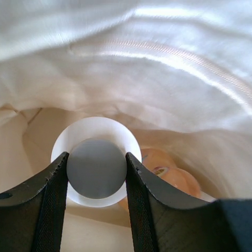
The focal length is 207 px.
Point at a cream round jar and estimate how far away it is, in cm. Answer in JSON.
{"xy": [96, 170], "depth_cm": 13.1}
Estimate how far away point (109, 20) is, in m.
0.09
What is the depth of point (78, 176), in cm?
13.0
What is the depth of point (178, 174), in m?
0.18
